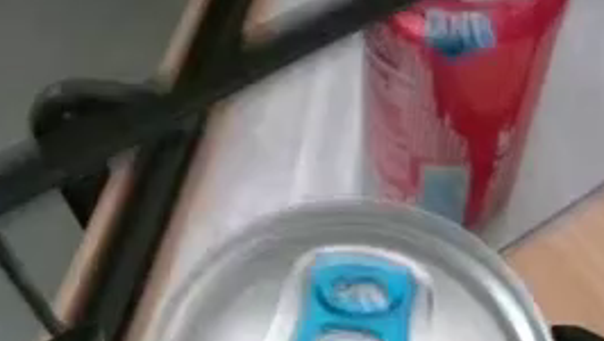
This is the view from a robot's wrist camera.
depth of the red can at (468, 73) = 239 mm
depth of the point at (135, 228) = 313 mm
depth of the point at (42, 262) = 1338 mm
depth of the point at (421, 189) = 289 mm
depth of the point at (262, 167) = 344 mm
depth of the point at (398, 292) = 97 mm
